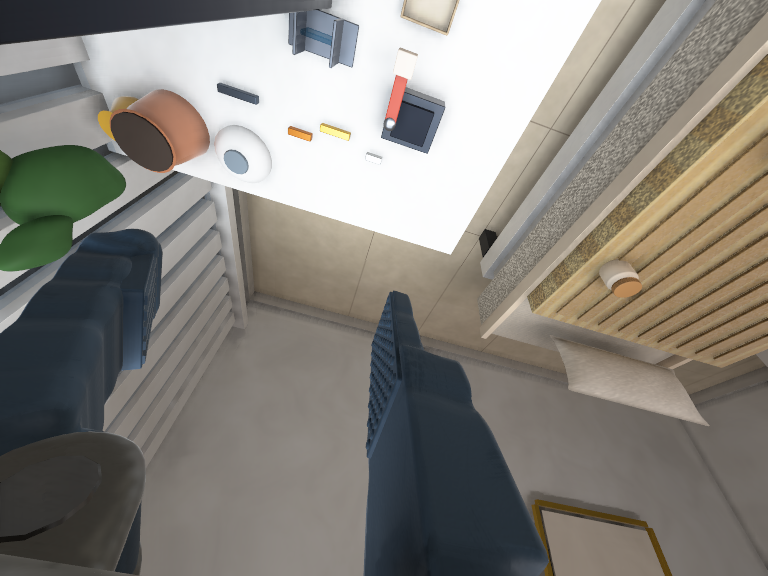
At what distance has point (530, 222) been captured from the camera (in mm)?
1242

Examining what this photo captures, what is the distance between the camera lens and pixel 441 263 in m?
1.846

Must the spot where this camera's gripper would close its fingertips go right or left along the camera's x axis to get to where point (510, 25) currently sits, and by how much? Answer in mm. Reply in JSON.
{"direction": "right", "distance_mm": 227}

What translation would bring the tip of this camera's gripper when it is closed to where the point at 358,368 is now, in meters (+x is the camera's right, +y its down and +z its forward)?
(-0.186, 0.580, 1.964)

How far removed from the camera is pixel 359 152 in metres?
0.694

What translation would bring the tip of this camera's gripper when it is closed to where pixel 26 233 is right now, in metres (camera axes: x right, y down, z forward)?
(-0.508, -0.093, 0.263)

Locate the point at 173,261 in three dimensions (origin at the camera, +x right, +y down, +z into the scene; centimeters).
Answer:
(-80.8, -10.2, 109.6)

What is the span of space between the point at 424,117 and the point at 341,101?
19.1 centimetres

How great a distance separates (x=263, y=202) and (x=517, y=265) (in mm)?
1413

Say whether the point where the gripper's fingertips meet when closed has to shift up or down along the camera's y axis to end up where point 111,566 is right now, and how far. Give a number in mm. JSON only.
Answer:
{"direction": "down", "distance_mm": 17}

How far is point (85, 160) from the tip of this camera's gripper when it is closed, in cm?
63.4

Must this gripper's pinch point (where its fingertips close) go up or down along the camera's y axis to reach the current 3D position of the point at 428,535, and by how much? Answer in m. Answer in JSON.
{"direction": "down", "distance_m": 0.020}

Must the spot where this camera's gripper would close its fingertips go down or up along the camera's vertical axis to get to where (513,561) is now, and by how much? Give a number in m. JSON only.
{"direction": "down", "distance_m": 0.025}

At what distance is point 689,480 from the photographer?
2.248 m

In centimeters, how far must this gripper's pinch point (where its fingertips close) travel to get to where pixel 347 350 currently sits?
210.8

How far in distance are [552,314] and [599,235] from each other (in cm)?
30.8

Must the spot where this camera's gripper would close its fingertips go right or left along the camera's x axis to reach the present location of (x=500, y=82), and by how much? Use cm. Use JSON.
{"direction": "right", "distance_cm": 23.4}

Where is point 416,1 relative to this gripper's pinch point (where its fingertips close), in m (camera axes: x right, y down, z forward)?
(0.059, -0.513, 0.352)

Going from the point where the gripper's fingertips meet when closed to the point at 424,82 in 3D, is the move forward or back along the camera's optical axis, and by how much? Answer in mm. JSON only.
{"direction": "forward", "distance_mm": 437}

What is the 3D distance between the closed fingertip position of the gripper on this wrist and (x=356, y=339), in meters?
2.171
